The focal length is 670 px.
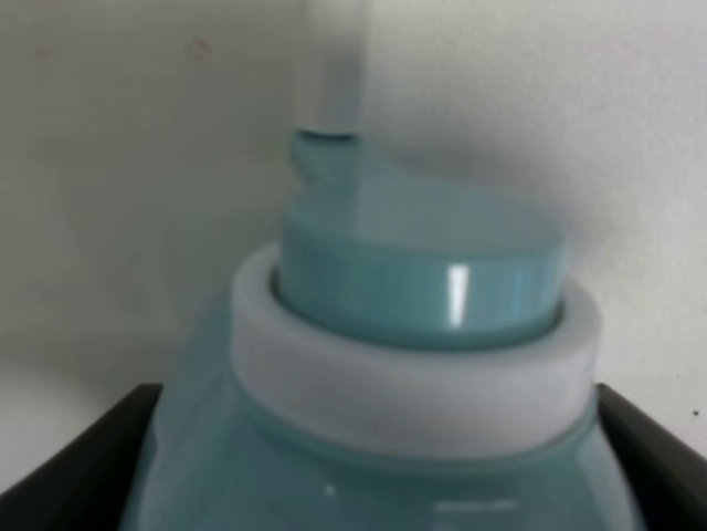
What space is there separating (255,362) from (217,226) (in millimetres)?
27

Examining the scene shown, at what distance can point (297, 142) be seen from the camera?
0.392 feet

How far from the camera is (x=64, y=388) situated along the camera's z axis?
0.130 meters

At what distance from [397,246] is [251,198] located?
28mm

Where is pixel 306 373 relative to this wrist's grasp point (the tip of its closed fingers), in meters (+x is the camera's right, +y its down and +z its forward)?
(-0.012, -0.010, 0.006)

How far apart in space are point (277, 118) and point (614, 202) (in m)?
0.062

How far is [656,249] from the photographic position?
0.411 ft

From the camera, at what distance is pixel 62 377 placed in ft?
0.425

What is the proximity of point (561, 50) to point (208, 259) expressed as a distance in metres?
0.071

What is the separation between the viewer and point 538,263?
127 millimetres

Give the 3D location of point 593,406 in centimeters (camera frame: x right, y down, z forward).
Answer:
(4.1, 2.4, 11.8)

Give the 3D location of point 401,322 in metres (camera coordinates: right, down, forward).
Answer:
(0.009, 0.011, 0.128)

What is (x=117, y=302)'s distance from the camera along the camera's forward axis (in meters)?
0.125

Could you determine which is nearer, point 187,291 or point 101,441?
point 101,441

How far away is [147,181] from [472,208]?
2.28 inches

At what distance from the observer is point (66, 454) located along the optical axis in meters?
0.093

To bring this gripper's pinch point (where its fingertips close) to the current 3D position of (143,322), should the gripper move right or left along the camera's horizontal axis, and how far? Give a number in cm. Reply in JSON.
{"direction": "left", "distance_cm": 4.2}

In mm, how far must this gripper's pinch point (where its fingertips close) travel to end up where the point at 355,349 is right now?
16

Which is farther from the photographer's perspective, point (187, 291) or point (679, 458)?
point (187, 291)

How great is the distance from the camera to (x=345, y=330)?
0.128 metres

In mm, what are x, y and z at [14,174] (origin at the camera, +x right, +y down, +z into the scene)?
(-59, -16, 117)

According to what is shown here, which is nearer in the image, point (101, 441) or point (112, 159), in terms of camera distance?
point (101, 441)

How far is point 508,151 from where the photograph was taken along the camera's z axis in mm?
118

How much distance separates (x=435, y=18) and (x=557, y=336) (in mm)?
63
